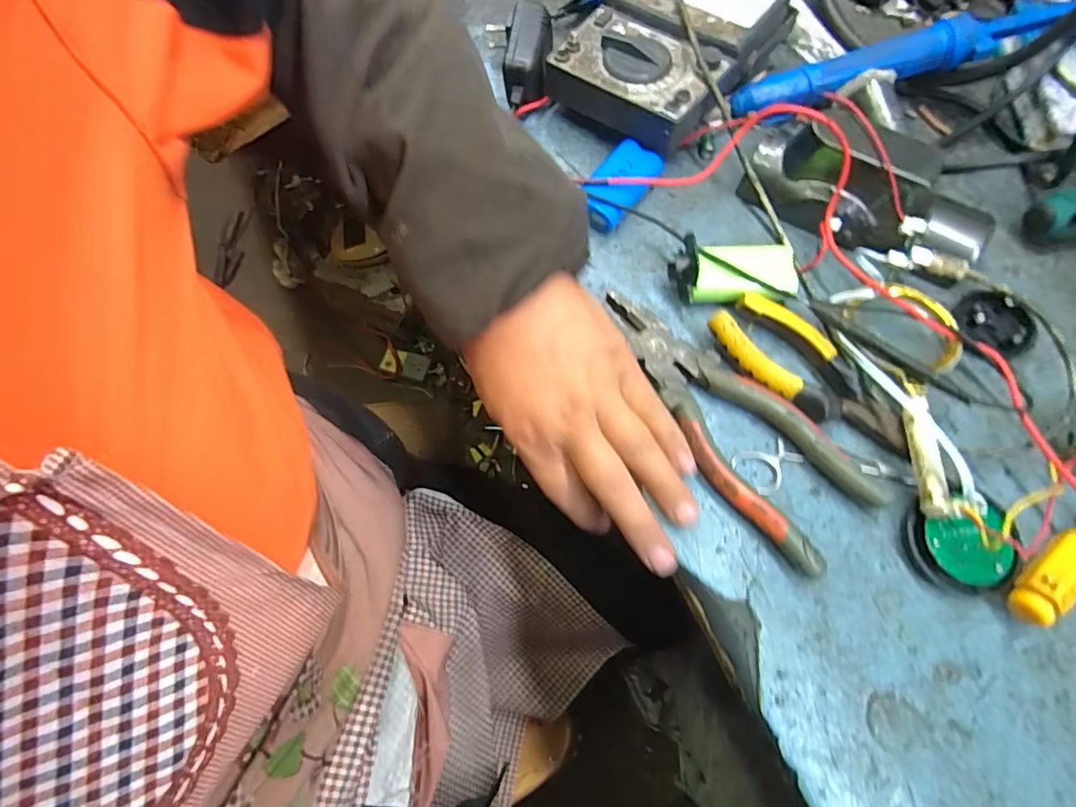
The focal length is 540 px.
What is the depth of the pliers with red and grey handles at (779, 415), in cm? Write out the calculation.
Endpoints: (607, 293), (819, 576)
True size: about 20.6 cm
Size in the image = sqrt((819 - 607)^2 + (576 - 293)^2) = 354 px
Depth = focal length * true size / size in the image = 540 * 20.6 / 354 = 31.4 cm
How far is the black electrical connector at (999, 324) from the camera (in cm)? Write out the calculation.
Endpoints: (958, 301), (1034, 342)
True size: about 5.5 cm
Size in the image = sqrt((1034 - 958)^2 + (342 - 301)^2) = 86 px
Depth = focal length * true size / size in the image = 540 * 5.5 / 86 = 34.5 cm
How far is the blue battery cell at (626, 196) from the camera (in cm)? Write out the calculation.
Endpoints: (658, 154), (592, 228)
True size: about 6.8 cm
Size in the image = sqrt((658 - 592)^2 + (228 - 154)^2) = 99 px
Depth = focal length * true size / size in the image = 540 * 6.8 / 99 = 37.1 cm
